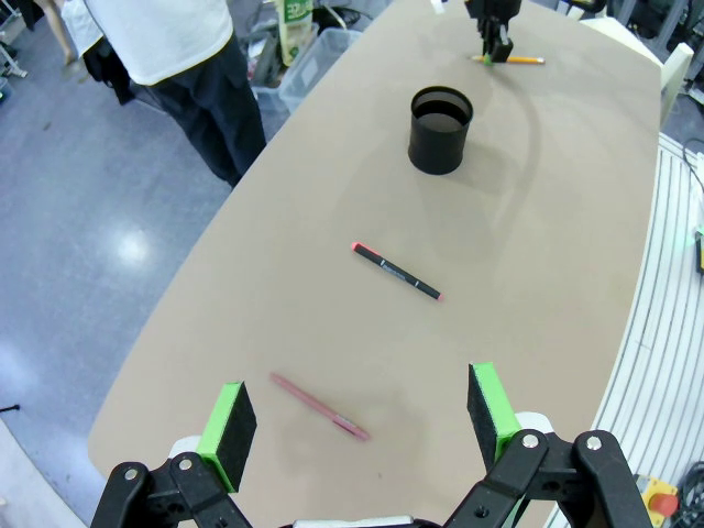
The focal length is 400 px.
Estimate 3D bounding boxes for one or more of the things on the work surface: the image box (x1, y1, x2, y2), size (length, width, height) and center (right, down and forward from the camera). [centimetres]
- black cylindrical cup: [408, 86, 473, 175], [9.2, 7.9, 9.8], [12.1, -18.3, 53.2] cm

